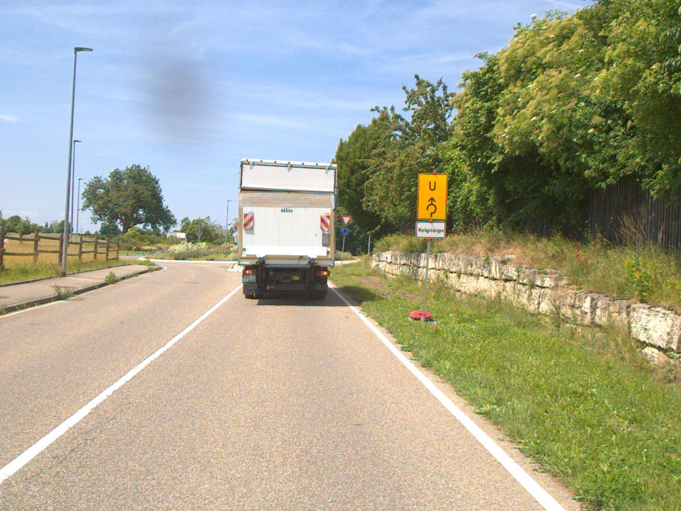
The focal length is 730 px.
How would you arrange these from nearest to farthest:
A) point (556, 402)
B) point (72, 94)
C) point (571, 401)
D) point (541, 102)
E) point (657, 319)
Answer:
point (571, 401) < point (556, 402) < point (657, 319) < point (541, 102) < point (72, 94)

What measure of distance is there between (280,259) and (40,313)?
5.98 meters

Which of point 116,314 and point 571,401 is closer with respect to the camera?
point 571,401

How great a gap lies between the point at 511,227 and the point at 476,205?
7.00 ft

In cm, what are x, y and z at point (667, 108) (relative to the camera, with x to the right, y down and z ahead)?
(460, -197, 1046)

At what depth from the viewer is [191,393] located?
7.79 metres

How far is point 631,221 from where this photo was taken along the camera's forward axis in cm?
1621

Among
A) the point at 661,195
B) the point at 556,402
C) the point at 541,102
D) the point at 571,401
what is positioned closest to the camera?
the point at 571,401

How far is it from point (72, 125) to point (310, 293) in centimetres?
1200

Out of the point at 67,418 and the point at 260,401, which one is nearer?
the point at 67,418

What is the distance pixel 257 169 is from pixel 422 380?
10.9m

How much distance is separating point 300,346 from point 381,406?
4245mm

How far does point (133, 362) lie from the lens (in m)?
9.57

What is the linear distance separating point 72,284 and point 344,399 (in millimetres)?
17914

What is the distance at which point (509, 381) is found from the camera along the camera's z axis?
8289 millimetres

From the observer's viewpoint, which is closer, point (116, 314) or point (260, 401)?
point (260, 401)

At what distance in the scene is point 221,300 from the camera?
20.8 meters

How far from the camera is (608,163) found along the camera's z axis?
49.5ft

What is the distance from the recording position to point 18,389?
7.57 metres

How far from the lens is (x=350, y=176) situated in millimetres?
52884

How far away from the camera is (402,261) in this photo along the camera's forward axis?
32716 mm

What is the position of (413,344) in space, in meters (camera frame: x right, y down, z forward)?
(1.12, 1.31, 11.34)

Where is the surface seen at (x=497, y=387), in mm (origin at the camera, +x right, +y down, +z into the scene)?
(1692, 1350, 7947)
